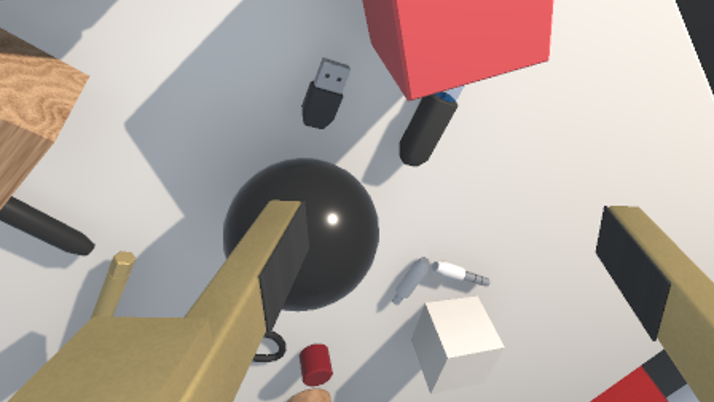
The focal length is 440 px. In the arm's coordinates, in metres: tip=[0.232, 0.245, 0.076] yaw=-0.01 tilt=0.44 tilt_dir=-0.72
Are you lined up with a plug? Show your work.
Plug: pixel (427, 126)
Where the gripper would land: (380, 95)
Offset right in the image ≈ 0.019 m
Offset up in the image ≈ -0.013 m
Image right, in the arm's axes = (cos(yaw), sin(yaw)) = (cos(-0.01), sin(-0.01)) = (1.000, -0.010)
Image up, in the arm's axes = (-sin(yaw), cos(yaw)) = (0.010, 1.000)
Move = offset right · image right + offset up · image up = 0.019 · (1.000, -0.010) + (-0.013) · (0.010, 1.000) = (0.019, -0.013) m
Target = tip + move = (0.232, 0.245) + (0.019, -0.013) = (0.251, 0.232) m
Distance to move = √(0.019² + (-0.013)²) = 0.023 m
Lined up (within 0.02 m)? 0.023 ≥ 0.02, so no
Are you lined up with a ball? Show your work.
Ball: pixel (330, 225)
Where the gripper would land: (380, 95)
Offset right in the image ≈ -0.036 m
Offset up in the image ≈ -0.021 m
Image right, in the arm's axes = (cos(yaw), sin(yaw)) = (cos(-0.01), sin(-0.01)) = (1.000, -0.010)
Image up, in the arm's axes = (-sin(yaw), cos(yaw)) = (0.010, 1.000)
Move = offset right · image right + offset up · image up = -0.036 · (1.000, -0.010) + (-0.021) · (0.010, 1.000) = (-0.036, -0.021) m
Target = tip + move = (0.232, 0.245) + (-0.036, -0.021) = (0.196, 0.224) m
Distance to move = √((-0.036)² + (-0.021)²) = 0.042 m
Lined up (within 0.02 m)? 0.042 ≥ 0.02, so no
